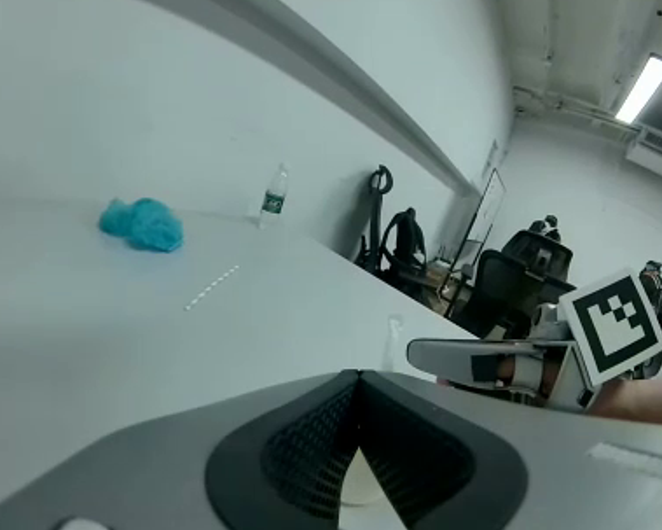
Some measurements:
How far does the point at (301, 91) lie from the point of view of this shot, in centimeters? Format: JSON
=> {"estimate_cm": 100}
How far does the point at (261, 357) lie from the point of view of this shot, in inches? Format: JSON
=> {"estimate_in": 13}
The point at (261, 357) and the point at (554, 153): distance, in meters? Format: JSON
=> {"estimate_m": 4.72}
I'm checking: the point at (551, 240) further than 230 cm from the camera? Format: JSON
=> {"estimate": false}
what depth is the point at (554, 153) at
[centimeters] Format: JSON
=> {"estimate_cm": 299}
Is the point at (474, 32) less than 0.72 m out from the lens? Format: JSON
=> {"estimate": false}
